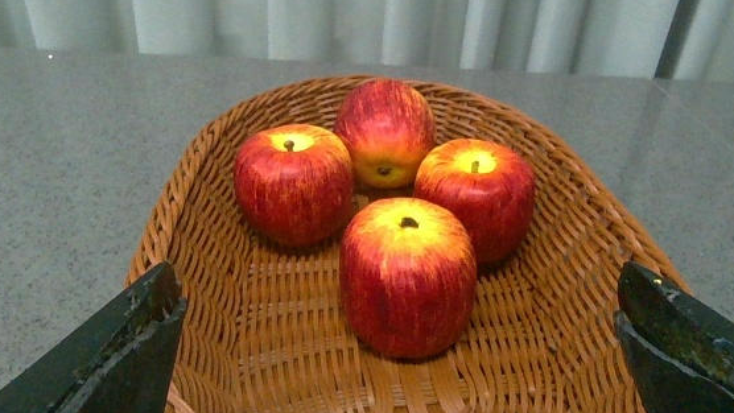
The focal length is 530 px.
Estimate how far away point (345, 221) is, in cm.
32.8
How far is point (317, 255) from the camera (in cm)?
32.0
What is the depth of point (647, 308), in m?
0.089
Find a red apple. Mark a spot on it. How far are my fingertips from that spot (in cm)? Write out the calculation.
Where the fingertips would meet: at (388, 270), depth ≈ 10.2 cm
Red apple: at (478, 178), depth ≈ 28.3 cm
Ahead = object depth − fingertip depth = 28.3 − 10.2 = 18.1 cm
Right of the fingertips ≈ 6.4 cm
Down from the fingertips ≈ -1.1 cm
Straight-line distance = √(ahead² + right² + down²) = √(18.1² + 6.4² + (-1.1)²) = 19.2 cm
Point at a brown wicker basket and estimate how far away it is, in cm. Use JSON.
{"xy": [276, 385], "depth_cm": 23.9}
